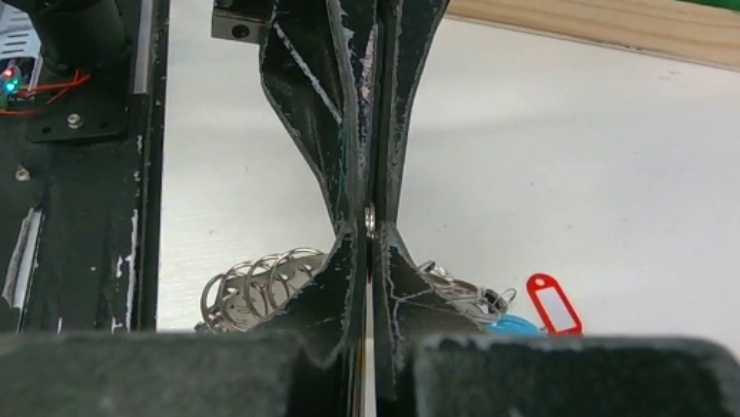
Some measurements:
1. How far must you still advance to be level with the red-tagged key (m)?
Roughly 0.069 meters ahead of the tips.
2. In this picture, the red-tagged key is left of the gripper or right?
Right for the red-tagged key.
